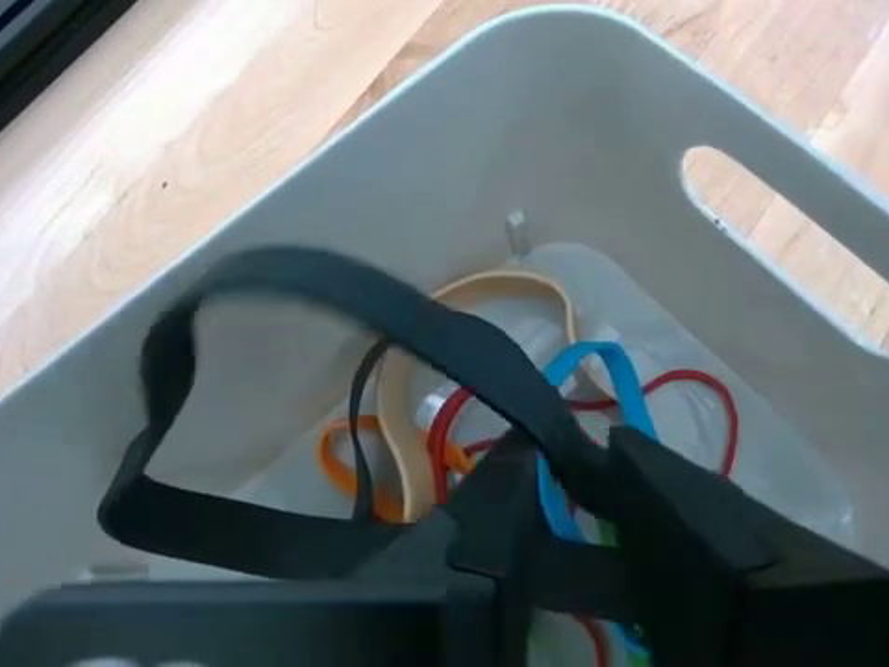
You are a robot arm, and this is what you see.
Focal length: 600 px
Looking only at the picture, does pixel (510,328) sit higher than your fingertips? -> yes
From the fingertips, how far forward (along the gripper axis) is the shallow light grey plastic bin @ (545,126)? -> about 48 millimetres
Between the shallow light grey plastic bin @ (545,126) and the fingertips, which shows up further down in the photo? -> the fingertips
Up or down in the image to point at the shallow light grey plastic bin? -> up
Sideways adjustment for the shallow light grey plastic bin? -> left by 2 millimetres
